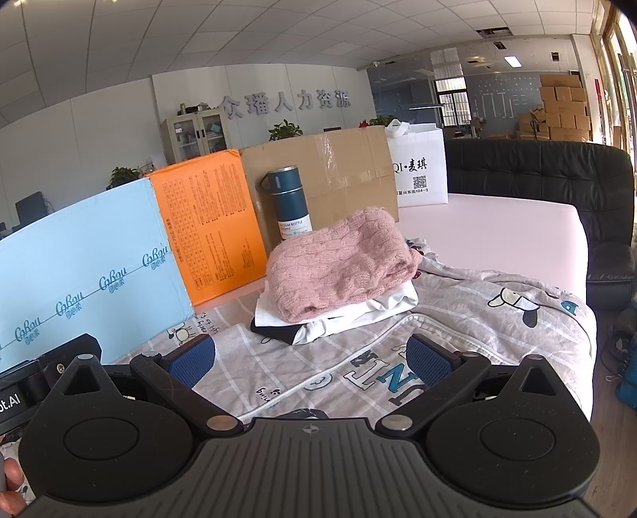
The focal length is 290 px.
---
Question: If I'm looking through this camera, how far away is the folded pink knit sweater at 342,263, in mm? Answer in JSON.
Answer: {"result_mm": 412}

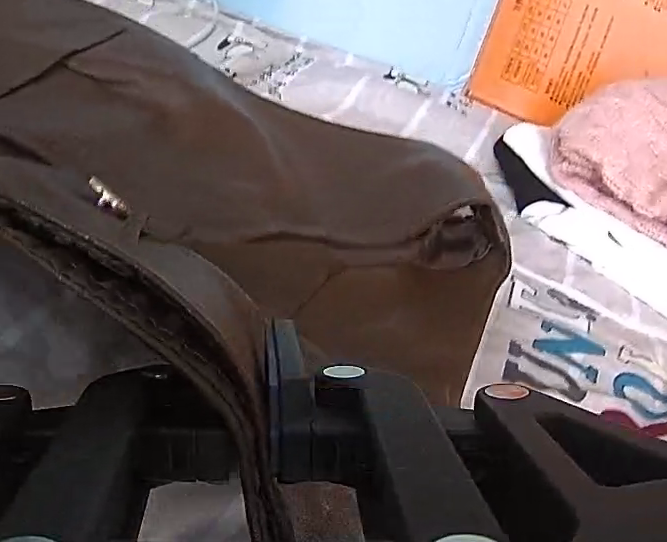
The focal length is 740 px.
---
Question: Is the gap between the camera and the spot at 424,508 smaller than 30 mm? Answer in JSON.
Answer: {"result": false}

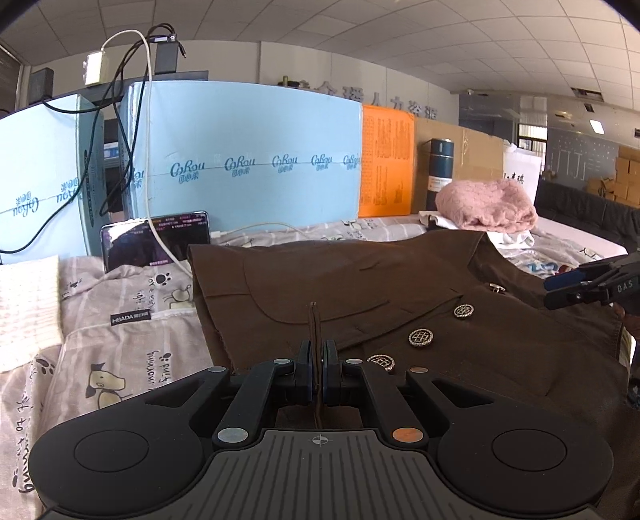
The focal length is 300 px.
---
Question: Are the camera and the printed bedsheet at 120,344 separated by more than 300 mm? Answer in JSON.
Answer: {"result": false}

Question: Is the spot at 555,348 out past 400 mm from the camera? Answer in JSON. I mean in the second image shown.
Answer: {"result": false}

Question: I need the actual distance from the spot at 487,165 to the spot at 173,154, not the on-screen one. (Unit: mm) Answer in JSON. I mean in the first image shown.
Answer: {"result_mm": 3431}

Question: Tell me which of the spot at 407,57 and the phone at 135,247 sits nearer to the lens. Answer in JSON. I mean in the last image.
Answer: {"result": "phone at 135,247"}

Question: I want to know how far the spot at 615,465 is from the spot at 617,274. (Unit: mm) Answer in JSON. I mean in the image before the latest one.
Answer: {"result_mm": 386}

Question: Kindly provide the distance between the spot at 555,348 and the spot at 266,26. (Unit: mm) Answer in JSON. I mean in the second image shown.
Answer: {"result_mm": 431}

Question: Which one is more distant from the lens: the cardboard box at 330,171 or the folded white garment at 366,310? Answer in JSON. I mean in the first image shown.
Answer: {"result": "cardboard box"}

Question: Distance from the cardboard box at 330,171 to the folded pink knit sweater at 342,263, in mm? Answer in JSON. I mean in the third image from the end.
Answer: {"result_mm": 351}

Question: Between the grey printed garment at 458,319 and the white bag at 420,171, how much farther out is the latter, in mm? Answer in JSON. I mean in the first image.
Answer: {"result_mm": 531}

